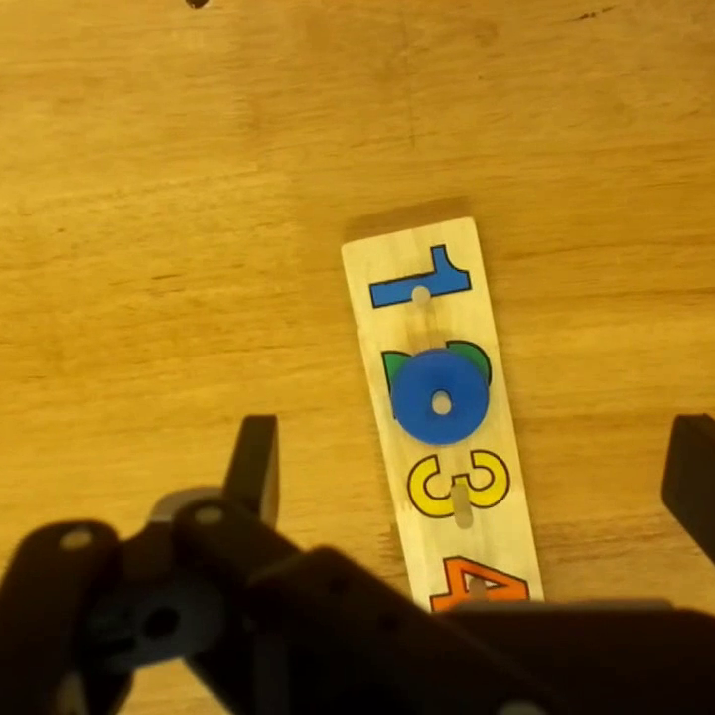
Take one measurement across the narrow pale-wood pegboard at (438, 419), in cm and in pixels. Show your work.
True size ≈ 5.4 cm
Opposite edges: (379, 431), (509, 406)
Size in pixels = √((509 - 379)² + (431 - 406)²) = 132 px
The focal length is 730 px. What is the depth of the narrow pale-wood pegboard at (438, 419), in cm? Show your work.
Depth = focal length × true size / size in pixels = 730 × 5.4 / 132 = 29.9 cm
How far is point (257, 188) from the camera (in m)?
0.296
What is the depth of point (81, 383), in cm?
31.6
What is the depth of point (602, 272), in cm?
28.8
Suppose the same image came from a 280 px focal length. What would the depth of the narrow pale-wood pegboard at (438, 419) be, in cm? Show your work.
Depth = focal length × true size / size in pixels = 280 × 5.4 / 132 = 11.5 cm
